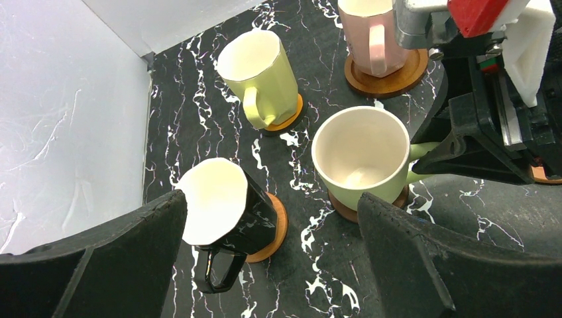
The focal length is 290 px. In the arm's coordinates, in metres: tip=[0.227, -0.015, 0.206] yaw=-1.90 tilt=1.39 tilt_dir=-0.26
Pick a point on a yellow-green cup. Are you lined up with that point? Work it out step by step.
Yellow-green cup: pixel (254, 71)
Going straight down, the gripper lands at: (335, 259)
Error right in the image ≈ -0.057 m
Error up in the image ≈ 0.199 m
Image right, in the arm's axes = (cos(yaw), sin(yaw)) = (cos(-1.90), sin(-1.90)) = (-0.323, -0.946)
Image up, in the arm's axes = (-sin(yaw), cos(yaw)) = (0.946, -0.323)
Move = error right × image right + error up × image up = -0.057 × (-0.323, -0.946) + 0.199 × (0.946, -0.323) = (0.207, -0.010) m
Target = tip + move = (0.227, -0.015) + (0.207, -0.010) = (0.434, -0.025) m
Distance to move = √(0.207² + (-0.010)²) = 0.207 m
Lined up (within 0.02 m)? 0.207 ≥ 0.02, so no
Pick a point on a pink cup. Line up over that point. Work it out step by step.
Pink cup: pixel (379, 55)
Going straight down, the gripper lands at: (335, 259)
Error right in the image ≈ 0.079 m
Error up in the image ≈ 0.179 m
Image right, in the arm's axes = (cos(yaw), sin(yaw)) = (cos(-1.90), sin(-1.90)) = (-0.323, -0.946)
Image up, in the arm's axes = (-sin(yaw), cos(yaw)) = (0.946, -0.323)
Move = error right × image right + error up × image up = 0.079 × (-0.323, -0.946) + 0.179 × (0.946, -0.323) = (0.144, -0.133) m
Target = tip + move = (0.227, -0.015) + (0.144, -0.133) = (0.371, -0.148) m
Distance to move = √(0.144² + (-0.133)²) = 0.196 m
Lined up before moving (within 0.02 m)? 0.196 ≥ 0.02, so no
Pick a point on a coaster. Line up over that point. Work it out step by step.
Coaster: pixel (385, 87)
Going straight down, the gripper lands at: (335, 259)
Error right in the image ≈ 0.089 m
Error up in the image ≈ 0.211 m
Image right, in the arm's axes = (cos(yaw), sin(yaw)) = (cos(-1.90), sin(-1.90)) = (-0.323, -0.946)
Image up, in the arm's axes = (-sin(yaw), cos(yaw)) = (0.946, -0.323)
Move = error right × image right + error up × image up = 0.089 × (-0.323, -0.946) + 0.211 × (0.946, -0.323) = (0.171, -0.152) m
Target = tip + move = (0.227, -0.015) + (0.171, -0.152) = (0.398, -0.167) m
Distance to move = √(0.171² + (-0.152)²) = 0.229 m
Lined up before moving (within 0.02 m)? 0.229 ≥ 0.02, so no
